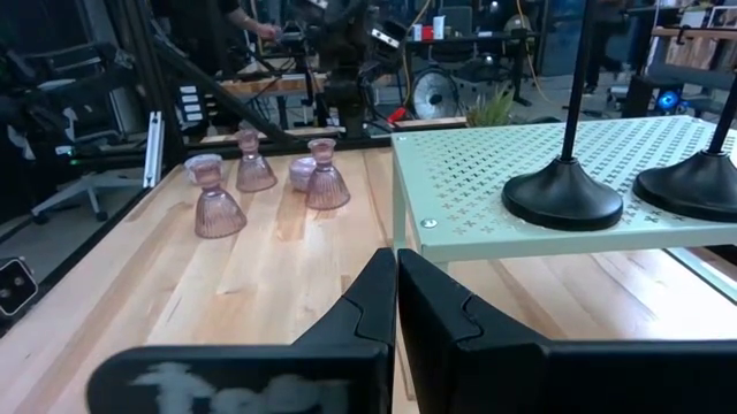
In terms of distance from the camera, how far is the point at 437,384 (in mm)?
72

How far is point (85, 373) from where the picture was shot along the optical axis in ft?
0.99

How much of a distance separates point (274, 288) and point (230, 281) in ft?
0.17

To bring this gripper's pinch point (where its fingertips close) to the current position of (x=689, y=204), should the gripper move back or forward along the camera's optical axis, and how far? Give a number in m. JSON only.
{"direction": "forward", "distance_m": 0.101}

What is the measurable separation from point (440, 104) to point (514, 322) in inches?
141.30

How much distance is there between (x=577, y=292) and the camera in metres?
0.36

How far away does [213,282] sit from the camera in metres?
0.40

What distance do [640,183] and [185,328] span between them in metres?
0.38

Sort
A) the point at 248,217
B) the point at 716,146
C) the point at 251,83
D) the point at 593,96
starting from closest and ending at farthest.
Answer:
the point at 716,146, the point at 248,217, the point at 251,83, the point at 593,96

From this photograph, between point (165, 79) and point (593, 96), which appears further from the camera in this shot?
point (593, 96)

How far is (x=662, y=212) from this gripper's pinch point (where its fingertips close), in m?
0.20

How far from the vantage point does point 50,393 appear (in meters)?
0.29

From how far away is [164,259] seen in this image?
0.45 meters

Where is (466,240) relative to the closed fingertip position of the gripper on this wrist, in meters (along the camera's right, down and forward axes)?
(0.044, 0.000, 0.094)

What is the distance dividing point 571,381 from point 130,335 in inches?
15.51

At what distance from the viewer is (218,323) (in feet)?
1.13

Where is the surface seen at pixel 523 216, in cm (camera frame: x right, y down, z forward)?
(9.1, 0.5, 21.8)

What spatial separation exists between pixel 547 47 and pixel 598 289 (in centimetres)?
520.2

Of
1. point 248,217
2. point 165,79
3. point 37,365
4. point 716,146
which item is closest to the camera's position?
point 716,146

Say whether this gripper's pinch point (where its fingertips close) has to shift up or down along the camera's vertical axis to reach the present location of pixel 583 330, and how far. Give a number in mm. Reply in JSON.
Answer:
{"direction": "down", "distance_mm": 86}

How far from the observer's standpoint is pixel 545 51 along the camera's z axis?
4.68m

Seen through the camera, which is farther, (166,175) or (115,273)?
(166,175)

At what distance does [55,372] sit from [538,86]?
16.509 feet

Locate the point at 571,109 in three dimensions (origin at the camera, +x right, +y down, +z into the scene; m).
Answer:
(0.114, -0.054, 0.207)

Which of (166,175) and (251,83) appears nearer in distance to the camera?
(166,175)

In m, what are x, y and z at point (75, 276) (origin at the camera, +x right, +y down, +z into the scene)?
(-0.330, 0.078, 0.421)

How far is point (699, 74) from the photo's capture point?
113.67 inches
